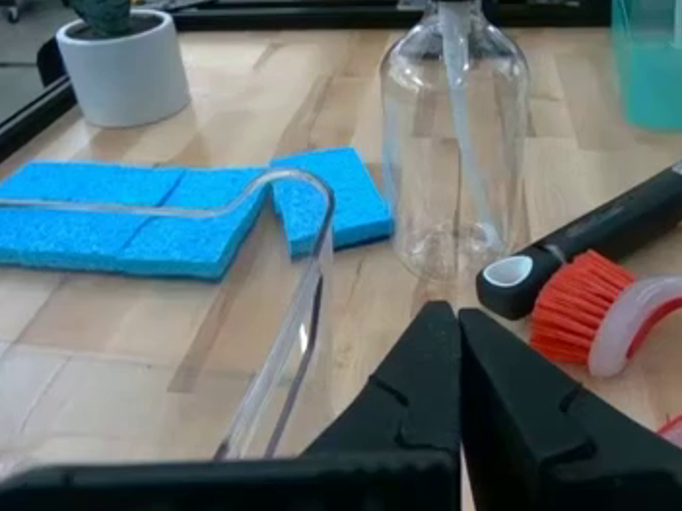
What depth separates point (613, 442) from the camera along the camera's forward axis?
0.061m

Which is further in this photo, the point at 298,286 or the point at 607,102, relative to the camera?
the point at 607,102

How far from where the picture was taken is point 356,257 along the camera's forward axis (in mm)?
389

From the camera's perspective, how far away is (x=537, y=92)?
1.805 feet

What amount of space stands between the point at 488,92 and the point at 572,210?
0.432ft

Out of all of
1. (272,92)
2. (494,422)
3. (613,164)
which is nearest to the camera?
(494,422)

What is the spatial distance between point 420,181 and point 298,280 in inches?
3.81

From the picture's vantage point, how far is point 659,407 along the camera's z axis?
28.2 cm

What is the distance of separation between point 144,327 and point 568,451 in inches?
13.02

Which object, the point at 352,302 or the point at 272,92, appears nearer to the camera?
the point at 352,302

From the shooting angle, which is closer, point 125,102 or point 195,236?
point 195,236

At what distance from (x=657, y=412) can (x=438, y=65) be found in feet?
0.636

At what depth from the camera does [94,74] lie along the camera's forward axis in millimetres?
539

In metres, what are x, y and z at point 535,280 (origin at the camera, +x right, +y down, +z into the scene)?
(0.103, 0.013, 0.327)

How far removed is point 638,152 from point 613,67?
0.585 feet

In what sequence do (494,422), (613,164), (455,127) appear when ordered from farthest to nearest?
1. (613,164)
2. (455,127)
3. (494,422)

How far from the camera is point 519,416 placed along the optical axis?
0.222ft

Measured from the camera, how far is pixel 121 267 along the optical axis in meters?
0.394

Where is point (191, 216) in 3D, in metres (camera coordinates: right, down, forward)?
(-0.095, -0.025, 0.414)

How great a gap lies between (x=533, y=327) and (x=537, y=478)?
260 millimetres

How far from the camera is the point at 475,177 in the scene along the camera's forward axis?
31.8cm

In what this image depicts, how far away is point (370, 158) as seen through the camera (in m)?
0.476

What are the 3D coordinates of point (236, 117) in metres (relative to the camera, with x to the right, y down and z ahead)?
(-0.091, -0.121, 0.559)
